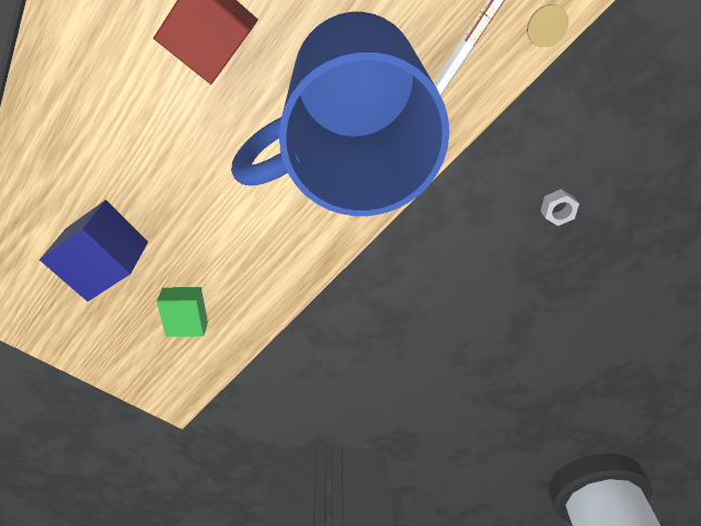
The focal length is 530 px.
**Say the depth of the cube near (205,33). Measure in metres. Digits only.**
0.263

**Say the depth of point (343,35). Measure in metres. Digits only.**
0.241

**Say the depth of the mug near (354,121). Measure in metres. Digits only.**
0.322

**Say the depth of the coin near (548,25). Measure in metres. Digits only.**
0.299

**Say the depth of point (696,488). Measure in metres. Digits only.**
0.542

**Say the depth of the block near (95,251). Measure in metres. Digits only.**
0.325

